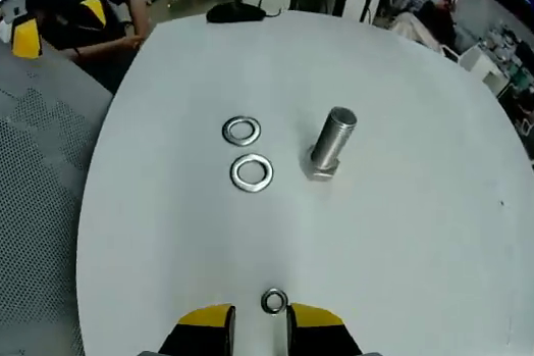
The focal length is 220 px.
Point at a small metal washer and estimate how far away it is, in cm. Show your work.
Position in the image: (241, 141)
Opposite edges: (222, 131), (260, 131)
Apparent span = 260 - 222 = 38 px
Real span ~ 3.5 cm
Distance from the camera = focal length * real span / apparent span = 220 * 3.5 / 38 = 20.3 cm
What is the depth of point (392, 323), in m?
0.135
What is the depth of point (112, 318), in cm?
13.7
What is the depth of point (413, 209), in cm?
16.8
